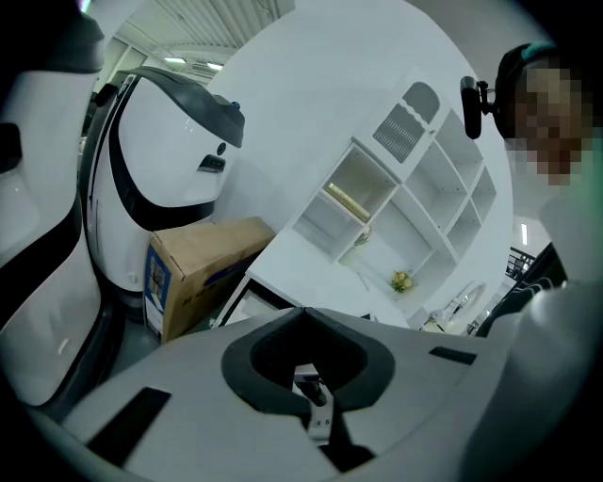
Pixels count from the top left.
Estimate the depth separation of the surface at x=252, y=172 relative to the surface at x=180, y=253. Don't use digits. Answer: fifty-four centimetres
How far is the small flower at x=402, y=280 from me, looking through this camera? Don't use digits. Answer: ninety-two centimetres
Where along the depth axis is the surface at x=294, y=128, counting from the camera? Don't use digits. Answer: seventy-three centimetres
Please give distance of the small flower at x=402, y=280 from the surface at x=283, y=245. Don't use digits. Answer: ninety-six centimetres
Which is the more distant of the surface at x=283, y=245 and the surface at x=224, y=246? Answer: the surface at x=283, y=245
